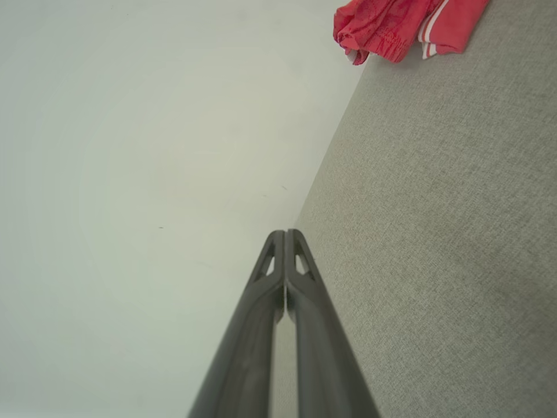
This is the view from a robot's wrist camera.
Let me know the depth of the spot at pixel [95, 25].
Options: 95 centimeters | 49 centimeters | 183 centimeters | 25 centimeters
49 centimeters
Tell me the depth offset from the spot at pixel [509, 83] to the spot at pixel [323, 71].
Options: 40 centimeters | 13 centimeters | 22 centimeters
40 centimeters
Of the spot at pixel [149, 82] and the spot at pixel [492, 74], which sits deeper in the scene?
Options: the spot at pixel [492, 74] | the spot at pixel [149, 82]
the spot at pixel [149, 82]
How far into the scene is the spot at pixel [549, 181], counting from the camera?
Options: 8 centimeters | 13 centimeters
13 centimeters
